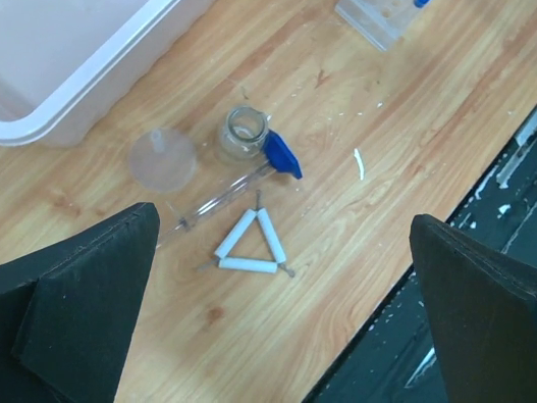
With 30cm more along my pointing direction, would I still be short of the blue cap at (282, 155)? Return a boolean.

false

